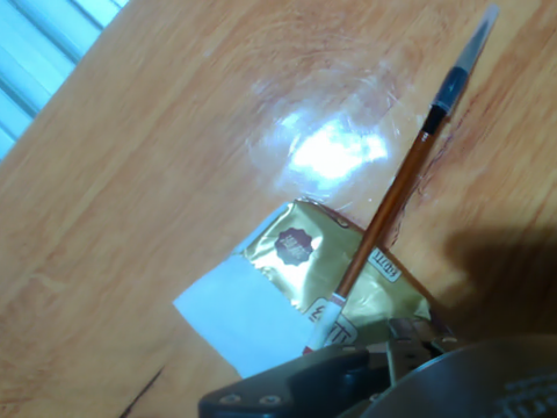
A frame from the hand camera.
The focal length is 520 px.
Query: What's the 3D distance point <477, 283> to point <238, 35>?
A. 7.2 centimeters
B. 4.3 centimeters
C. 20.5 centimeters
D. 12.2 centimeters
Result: C
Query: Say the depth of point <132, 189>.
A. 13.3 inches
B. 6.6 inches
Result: A
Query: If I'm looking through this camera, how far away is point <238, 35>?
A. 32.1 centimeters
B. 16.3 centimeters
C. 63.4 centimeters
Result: A
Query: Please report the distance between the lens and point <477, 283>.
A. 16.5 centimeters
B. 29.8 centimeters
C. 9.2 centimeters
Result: B
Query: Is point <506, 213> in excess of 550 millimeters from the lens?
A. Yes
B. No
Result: B
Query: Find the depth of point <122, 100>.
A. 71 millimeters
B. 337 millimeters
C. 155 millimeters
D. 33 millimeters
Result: B
